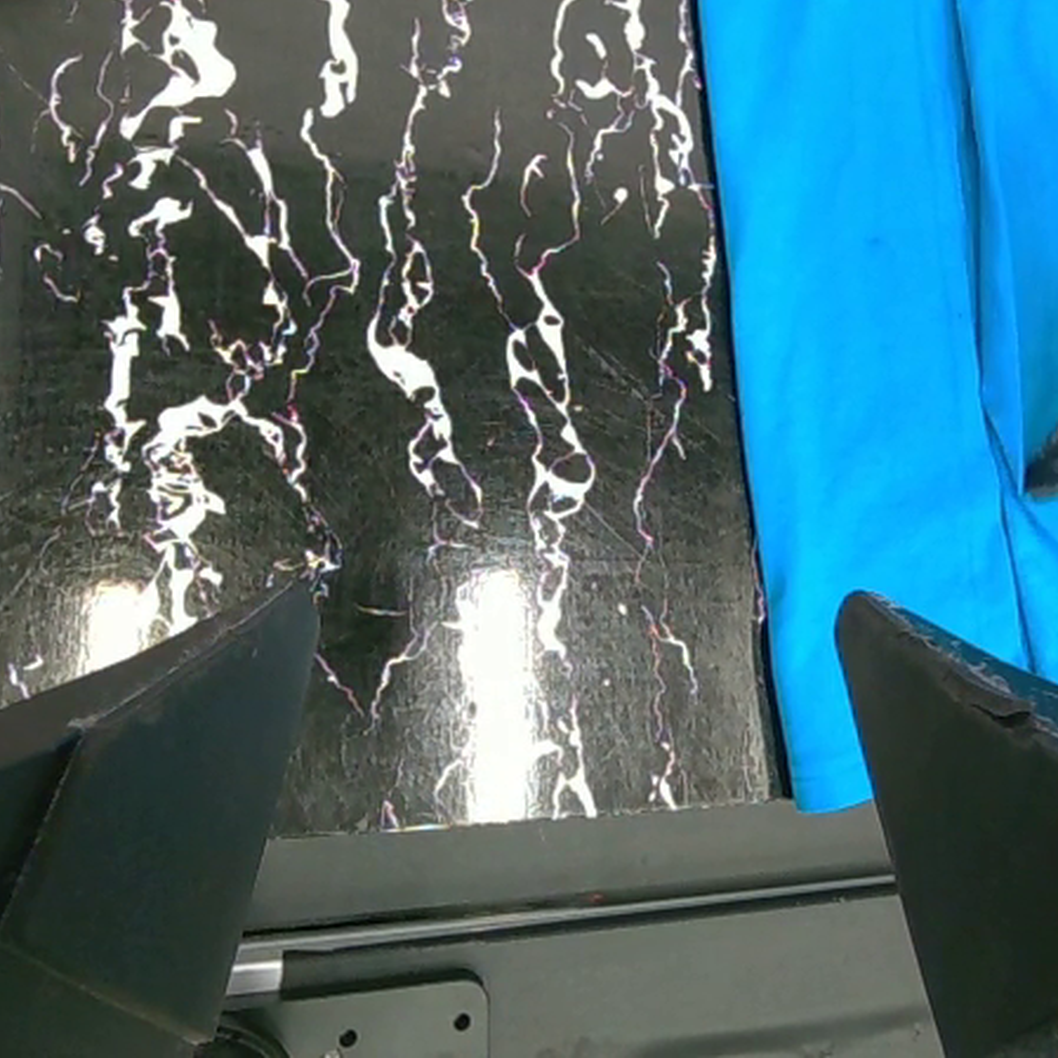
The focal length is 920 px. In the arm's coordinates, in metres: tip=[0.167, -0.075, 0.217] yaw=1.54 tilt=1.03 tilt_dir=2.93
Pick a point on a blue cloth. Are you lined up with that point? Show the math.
Blue cloth: pixel (927, 246)
Where the gripper would land if lowered straight down: (417, 620)
Error right in the picture ≈ 0.229 m
Error up in the picture ≈ 0.176 m
Picture right, in the arm's axes = (cos(yaw), sin(yaw)) = (cos(1.54), sin(1.54)) = (0.031, 1.000)
Picture up, in the arm's axes = (-sin(yaw), cos(yaw)) = (-1.000, 0.031)
Move = error right × picture right + error up × picture up = 0.229 × (0.031, 1.000) + 0.176 × (-1.000, 0.031) = (-0.169, 0.234) m
New position = tip + move = (0.167, -0.075) + (-0.169, 0.234) = (-0.002, 0.159) m
Length of the move = √((-0.169)² + 0.234²) = 0.289 m
Lined up (within 0.02 m)? 0.289 ≥ 0.02, so no
